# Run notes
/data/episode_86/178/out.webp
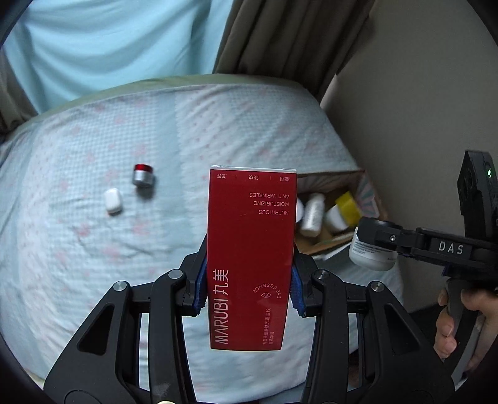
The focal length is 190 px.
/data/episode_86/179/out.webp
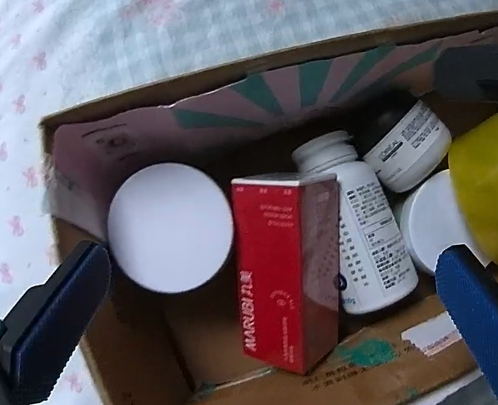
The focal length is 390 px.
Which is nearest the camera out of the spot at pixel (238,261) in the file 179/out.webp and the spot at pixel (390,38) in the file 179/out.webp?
The spot at pixel (390,38) in the file 179/out.webp.
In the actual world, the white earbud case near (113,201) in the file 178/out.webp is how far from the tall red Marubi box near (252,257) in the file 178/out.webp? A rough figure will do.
17 inches.
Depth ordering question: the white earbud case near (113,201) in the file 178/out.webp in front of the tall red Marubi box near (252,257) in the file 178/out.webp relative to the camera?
No.
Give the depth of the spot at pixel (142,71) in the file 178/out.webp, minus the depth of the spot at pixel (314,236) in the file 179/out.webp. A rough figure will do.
20 inches.
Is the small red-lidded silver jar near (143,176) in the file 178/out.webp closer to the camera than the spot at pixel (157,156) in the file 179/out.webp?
No.
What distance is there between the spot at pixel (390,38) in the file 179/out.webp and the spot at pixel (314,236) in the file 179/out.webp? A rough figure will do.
4 inches.
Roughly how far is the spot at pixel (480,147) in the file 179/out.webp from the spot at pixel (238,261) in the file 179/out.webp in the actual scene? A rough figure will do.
6 inches.
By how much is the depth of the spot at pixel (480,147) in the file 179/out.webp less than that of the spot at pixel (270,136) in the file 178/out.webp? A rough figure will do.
15 inches.
